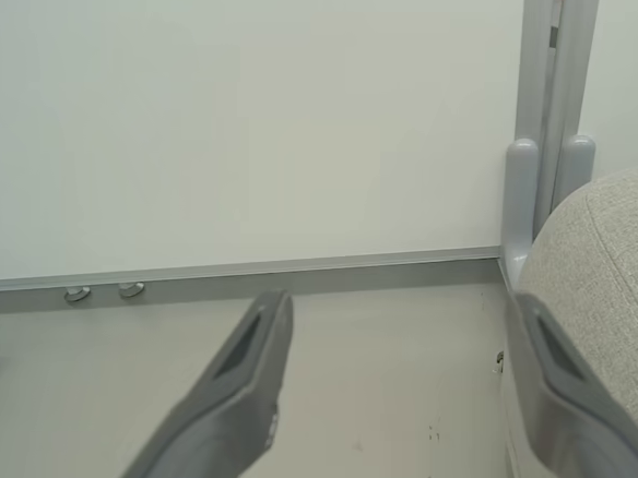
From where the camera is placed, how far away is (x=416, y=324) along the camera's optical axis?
695 mm

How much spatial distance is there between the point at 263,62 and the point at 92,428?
0.462 m

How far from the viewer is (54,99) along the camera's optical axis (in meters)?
0.636

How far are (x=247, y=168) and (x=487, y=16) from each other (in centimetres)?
32.0

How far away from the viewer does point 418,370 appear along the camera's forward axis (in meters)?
0.631

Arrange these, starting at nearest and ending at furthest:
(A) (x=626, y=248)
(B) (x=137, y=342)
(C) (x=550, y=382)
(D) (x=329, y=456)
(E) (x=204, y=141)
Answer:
1. (C) (x=550, y=382)
2. (A) (x=626, y=248)
3. (D) (x=329, y=456)
4. (E) (x=204, y=141)
5. (B) (x=137, y=342)

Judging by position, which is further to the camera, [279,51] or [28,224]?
[28,224]

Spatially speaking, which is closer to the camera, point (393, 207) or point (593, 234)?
point (593, 234)

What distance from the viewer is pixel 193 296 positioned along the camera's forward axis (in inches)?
32.40

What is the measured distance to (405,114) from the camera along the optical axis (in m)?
0.607

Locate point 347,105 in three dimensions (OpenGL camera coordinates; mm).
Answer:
(35, 150, -607)

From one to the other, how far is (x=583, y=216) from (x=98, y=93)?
529mm

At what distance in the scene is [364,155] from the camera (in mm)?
639

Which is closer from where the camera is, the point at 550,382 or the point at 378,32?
the point at 550,382

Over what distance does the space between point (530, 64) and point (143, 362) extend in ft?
1.959

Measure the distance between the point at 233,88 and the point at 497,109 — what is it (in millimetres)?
297

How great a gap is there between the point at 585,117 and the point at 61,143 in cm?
61.1

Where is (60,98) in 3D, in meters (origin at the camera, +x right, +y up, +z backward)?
(-0.286, 0.156, -0.635)

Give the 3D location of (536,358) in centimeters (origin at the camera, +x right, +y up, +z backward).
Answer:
(3.7, -2.0, -8.6)

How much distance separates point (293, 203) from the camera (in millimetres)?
684

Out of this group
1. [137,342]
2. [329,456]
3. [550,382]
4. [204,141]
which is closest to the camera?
[550,382]

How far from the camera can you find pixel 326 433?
22.76 inches

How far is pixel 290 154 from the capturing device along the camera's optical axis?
0.646 metres
